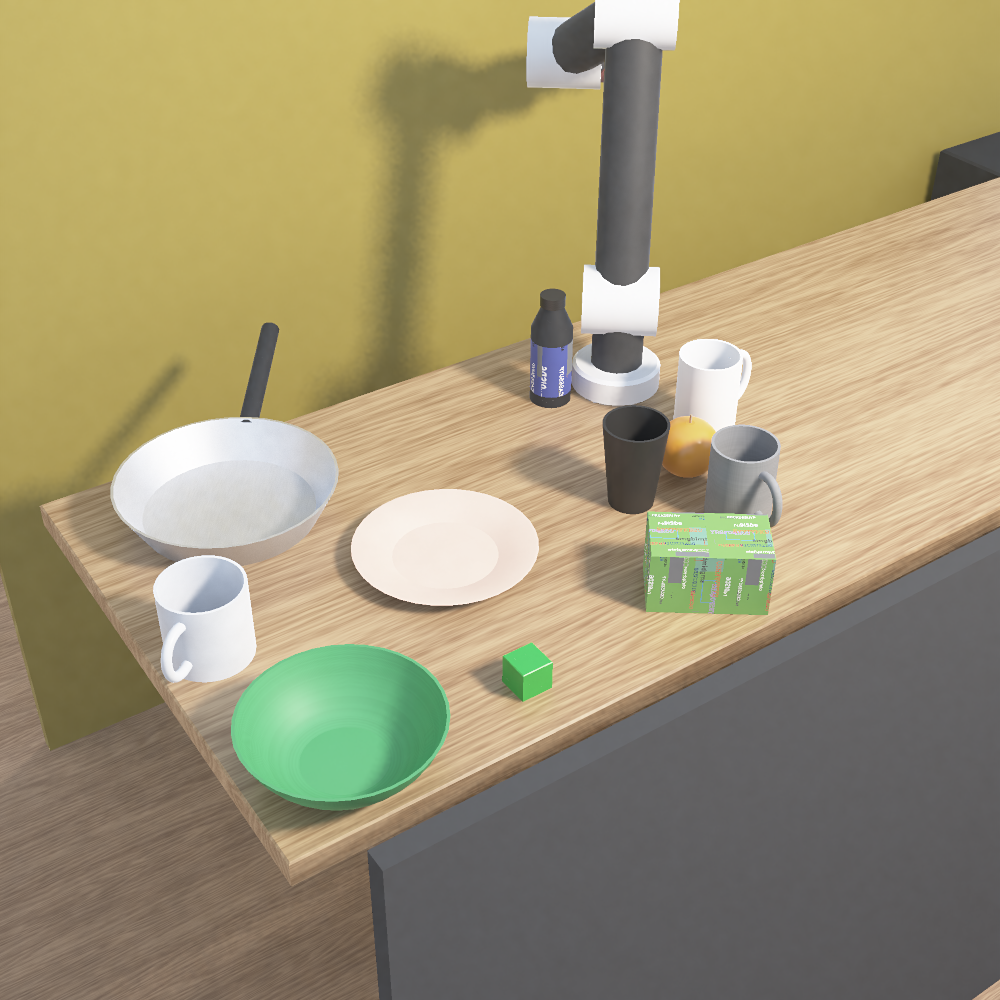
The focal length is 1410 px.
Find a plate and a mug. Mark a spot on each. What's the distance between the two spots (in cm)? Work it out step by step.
Plate: pixel (444, 547), depth ~ 147.3 cm
Mug: pixel (208, 633), depth ~ 128.2 cm
Difference across the image ~ 21.9 cm
Depth difference = 147.3 - 128.2 = 19.1 cm
Straight-line distance = sqrt(difference across the image**2 + depth difference**2) = sqrt(21.9**2 + 19.1**2) = 29.1 cm
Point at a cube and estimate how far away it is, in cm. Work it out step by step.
Pixel: (527, 671)
Edge pixels: (504, 683), (550, 660)
Size in pixels = sqrt((550 - 504)**2 + (683 - 660)**2) = 51 px
Real size ~ 4.9 cm
Distance = focal length * real size / size in pixels = 1410 * 4.9 / 51 = 135.5 cm
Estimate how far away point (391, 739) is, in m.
1.251
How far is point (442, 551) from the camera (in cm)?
146.8
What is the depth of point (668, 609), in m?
1.394
